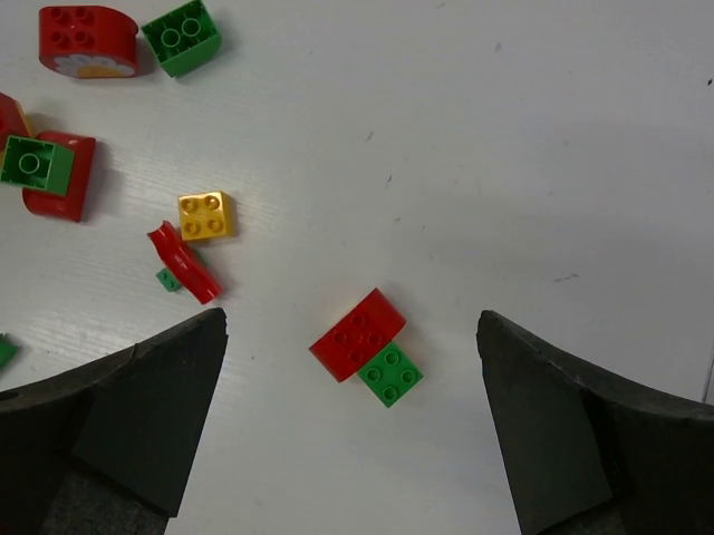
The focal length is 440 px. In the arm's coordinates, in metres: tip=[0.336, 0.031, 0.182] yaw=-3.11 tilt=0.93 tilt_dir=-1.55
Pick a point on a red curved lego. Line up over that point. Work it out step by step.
Red curved lego: pixel (186, 268)
Spot straight below the gripper: (358, 305)
Error right in the image: about -0.117 m
Error up in the image: about 0.025 m
Image right, in the arm's axes = (cos(yaw), sin(yaw)) = (cos(-3.11), sin(-3.11)) = (-1.000, -0.032)
Image up, in the arm's axes = (-sin(yaw), cos(yaw)) = (0.032, -1.000)
Move = error right * image right + error up * image up = -0.117 * (-1.000, -0.032) + 0.025 * (0.032, -1.000) = (0.118, -0.021) m
Target = tip + move = (0.336, 0.031) + (0.118, -0.021) = (0.454, 0.010) m
Length of the move = sqrt(0.118^2 + (-0.021)^2) = 0.120 m
Already lined up (within 0.02 m)? 0.120 >= 0.02, so no
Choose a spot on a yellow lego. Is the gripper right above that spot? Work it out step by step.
Yellow lego: pixel (204, 212)
Spot straight below the gripper: (358, 305)
Error right in the image: about -0.107 m
Error up in the image: about 0.063 m
Image right, in the arm's axes = (cos(yaw), sin(yaw)) = (cos(-3.11), sin(-3.11)) = (-1.000, -0.032)
Image up, in the arm's axes = (-sin(yaw), cos(yaw)) = (0.032, -1.000)
Move = error right * image right + error up * image up = -0.107 * (-1.000, -0.032) + 0.063 * (0.032, -1.000) = (0.109, -0.060) m
Target = tip + move = (0.336, 0.031) + (0.109, -0.060) = (0.445, -0.029) m
Length of the move = sqrt(0.109^2 + (-0.060)^2) = 0.124 m
Lined up (within 0.02 m)? 0.124 >= 0.02, so no
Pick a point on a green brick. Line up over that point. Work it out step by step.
Green brick: pixel (391, 373)
Spot straight below the gripper: (358, 305)
Error right in the image: about 0.021 m
Error up in the image: about -0.045 m
Image right, in the arm's axes = (cos(yaw), sin(yaw)) = (cos(-3.11), sin(-3.11)) = (-1.000, -0.032)
Image up, in the arm's axes = (-sin(yaw), cos(yaw)) = (0.032, -1.000)
Move = error right * image right + error up * image up = 0.021 * (-1.000, -0.032) + (-0.045) * (0.032, -1.000) = (-0.022, 0.044) m
Target = tip + move = (0.336, 0.031) + (-0.022, 0.044) = (0.314, 0.075) m
Length of the move = sqrt((-0.022)^2 + 0.044^2) = 0.049 m
Already lined up (within 0.02 m)? 0.049 >= 0.02, so no
